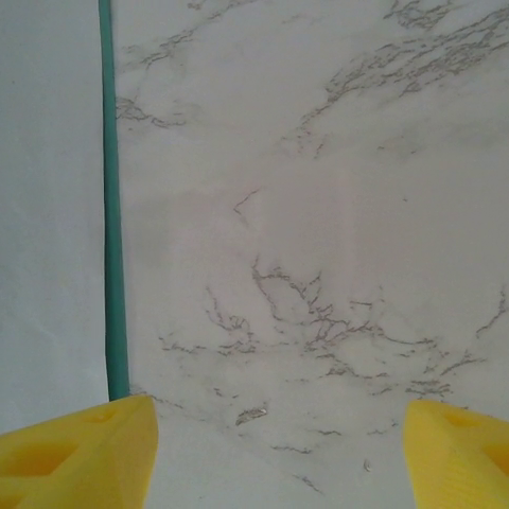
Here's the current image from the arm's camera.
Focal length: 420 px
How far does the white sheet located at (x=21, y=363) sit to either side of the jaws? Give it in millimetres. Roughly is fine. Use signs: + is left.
136
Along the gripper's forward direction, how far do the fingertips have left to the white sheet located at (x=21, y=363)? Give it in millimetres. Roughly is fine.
104
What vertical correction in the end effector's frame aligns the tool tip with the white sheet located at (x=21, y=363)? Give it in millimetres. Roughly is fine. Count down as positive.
69
